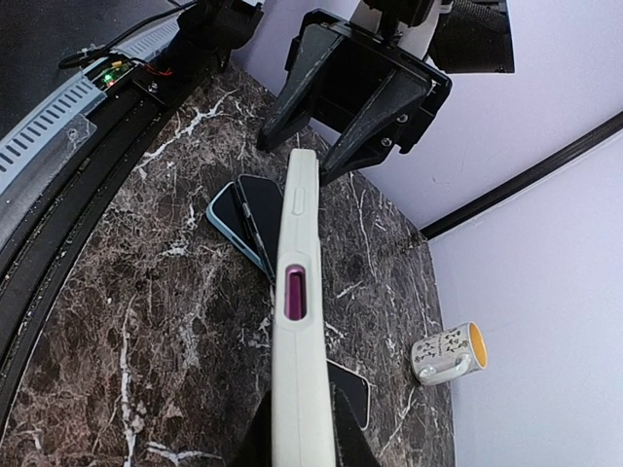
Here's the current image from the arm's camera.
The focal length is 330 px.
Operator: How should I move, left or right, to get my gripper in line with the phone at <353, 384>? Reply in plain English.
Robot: Right, no doubt.
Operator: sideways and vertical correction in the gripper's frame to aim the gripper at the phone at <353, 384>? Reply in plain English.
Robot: It's 6.5 cm to the right and 25.8 cm down in the gripper's frame.
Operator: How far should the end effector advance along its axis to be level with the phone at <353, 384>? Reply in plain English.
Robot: 21.2 cm ahead.
